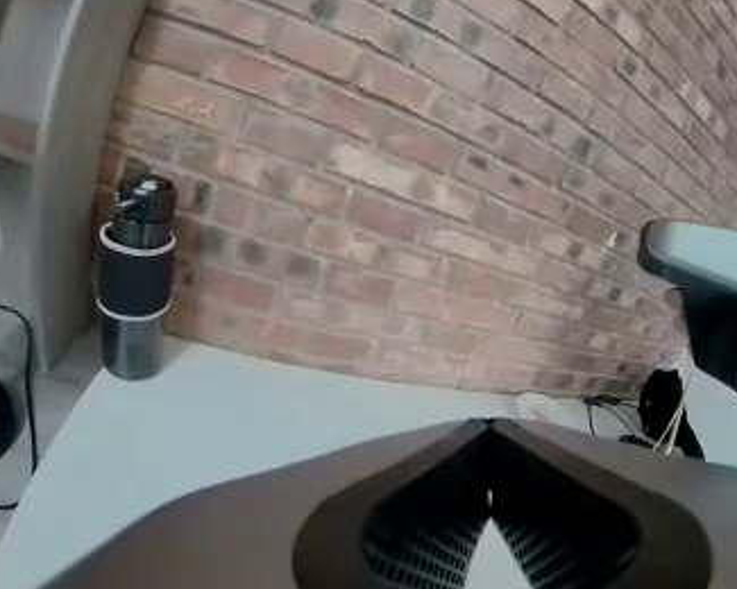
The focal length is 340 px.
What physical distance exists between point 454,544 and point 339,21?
52.2 centimetres

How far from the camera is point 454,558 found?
0.093 m

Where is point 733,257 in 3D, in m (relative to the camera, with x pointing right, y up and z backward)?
(0.172, 0.014, -0.103)

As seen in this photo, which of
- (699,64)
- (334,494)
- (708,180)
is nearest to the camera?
(334,494)

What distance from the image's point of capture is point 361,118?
44.2 centimetres

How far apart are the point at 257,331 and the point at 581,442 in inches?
21.44

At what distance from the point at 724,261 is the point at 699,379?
95.8 centimetres

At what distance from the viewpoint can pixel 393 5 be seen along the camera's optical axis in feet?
1.222

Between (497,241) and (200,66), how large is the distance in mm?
507

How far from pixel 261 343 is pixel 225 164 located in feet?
0.913

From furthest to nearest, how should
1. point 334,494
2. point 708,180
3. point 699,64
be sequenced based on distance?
point 708,180
point 699,64
point 334,494

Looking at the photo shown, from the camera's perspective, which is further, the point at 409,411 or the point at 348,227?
the point at 409,411

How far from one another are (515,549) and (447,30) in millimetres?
540

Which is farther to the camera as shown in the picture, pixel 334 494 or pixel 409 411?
pixel 409 411

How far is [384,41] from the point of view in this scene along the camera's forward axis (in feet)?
1.296

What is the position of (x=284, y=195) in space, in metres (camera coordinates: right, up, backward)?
(-0.120, 0.134, -0.483)

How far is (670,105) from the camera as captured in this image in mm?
428

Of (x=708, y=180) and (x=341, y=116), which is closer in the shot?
(x=341, y=116)

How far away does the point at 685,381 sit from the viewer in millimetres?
706

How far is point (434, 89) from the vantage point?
1.395 ft

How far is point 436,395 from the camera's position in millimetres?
640

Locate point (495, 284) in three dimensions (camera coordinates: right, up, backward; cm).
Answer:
(21.9, 1.6, -57.3)

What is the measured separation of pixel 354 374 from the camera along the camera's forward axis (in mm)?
628
